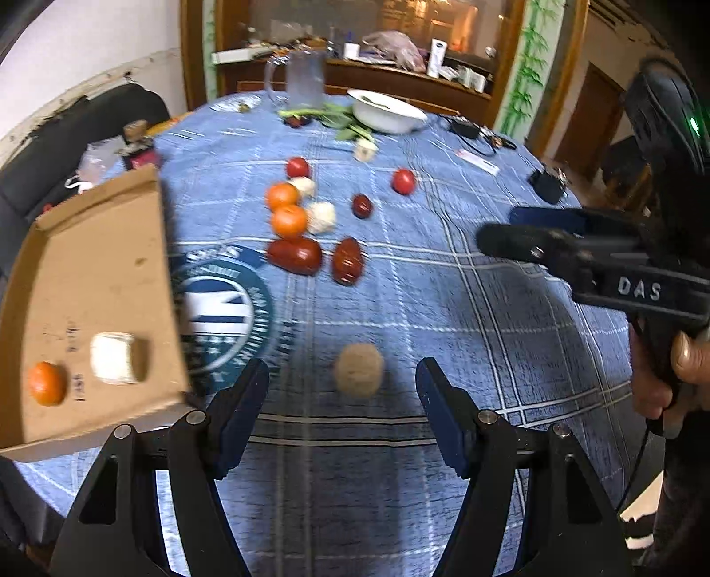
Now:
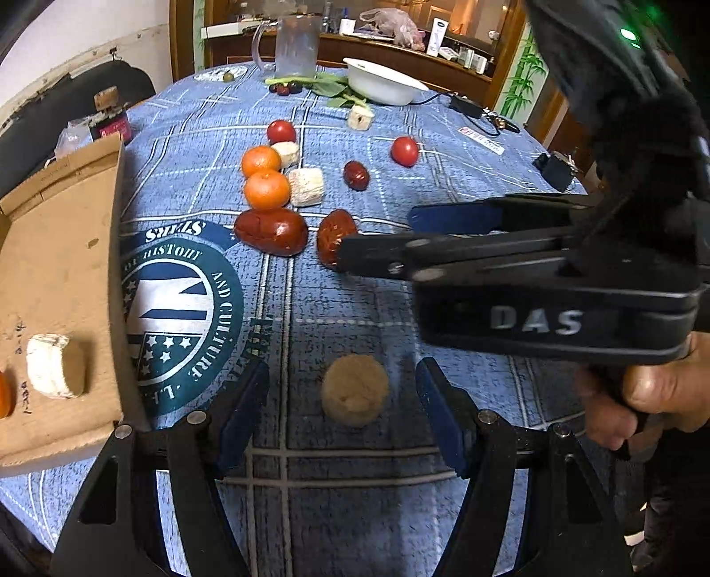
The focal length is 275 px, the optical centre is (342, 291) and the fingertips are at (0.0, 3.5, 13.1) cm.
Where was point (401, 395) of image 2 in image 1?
[396, 378]
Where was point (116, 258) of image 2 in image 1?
[167, 274]
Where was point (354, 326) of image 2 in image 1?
[360, 326]
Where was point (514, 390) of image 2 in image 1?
[492, 378]
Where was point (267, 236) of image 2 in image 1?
[292, 259]
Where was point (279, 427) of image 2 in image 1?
[302, 400]
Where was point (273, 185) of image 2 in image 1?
[295, 218]
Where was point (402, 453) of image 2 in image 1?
[396, 421]
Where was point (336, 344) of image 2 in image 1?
[346, 340]
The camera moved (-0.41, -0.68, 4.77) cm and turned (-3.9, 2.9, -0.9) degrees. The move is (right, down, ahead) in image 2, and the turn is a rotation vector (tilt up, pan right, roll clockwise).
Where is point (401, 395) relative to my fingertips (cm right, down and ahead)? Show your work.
Match in image 1: (396, 378)
Lens distortion: small
Corrected for the turn = (396, 378) rotated by (3.9, -2.9, 0.9) degrees = (380, 358)
Parallax in y = 358 - 395 = -37 px
Pixels from centre = 358 - 291 = 67 px
Depth = (focal length * move down - pixels from centre * move ahead) / parallax = (275 * (-0.68) - 67 * 4.77) / (-37) = (-187 - 319.59) / (-37) = -506.59 / (-37) = 13.7 cm
Right of the camera: about 3.2 cm
Down from the camera: about 5.6 cm
From the fingertips = (right, down, depth) - fingertips = (3.2, 5.6, 13.7) - (0.0, 3.5, 13.1) = (3.2, 2.1, 0.6) cm
Would the fingertips close on that exact spot? no
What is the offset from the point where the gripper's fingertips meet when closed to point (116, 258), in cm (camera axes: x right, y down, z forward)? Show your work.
Match in image 1: (167, 274)
Lens distortion: too large to triangulate
Depth: about 12.5 cm
Right of the camera: about -13.9 cm
Down from the camera: about -2.0 cm
From the fingertips = (right, down, depth) - fingertips = (-13.9, -2.0, 12.5) - (0.0, 3.5, 13.1) = (-13.9, -5.5, -0.6) cm
Would the fingertips close on that exact spot? no
